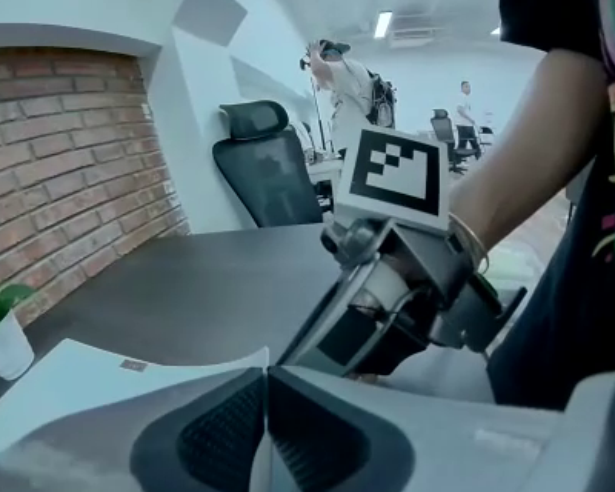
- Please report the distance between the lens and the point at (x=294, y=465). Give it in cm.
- 7.8 centimetres
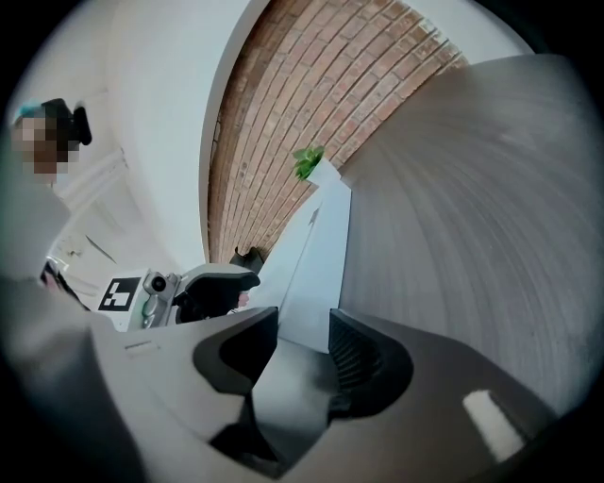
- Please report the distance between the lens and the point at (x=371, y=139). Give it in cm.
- 42.1 centimetres
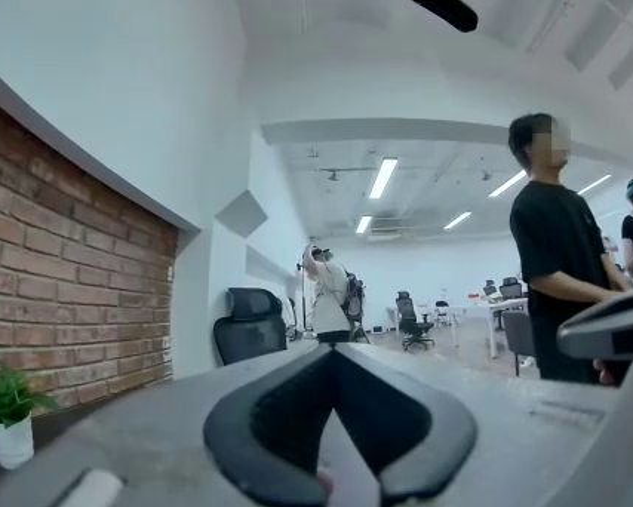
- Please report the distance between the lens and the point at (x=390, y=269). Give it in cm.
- 474.3 centimetres
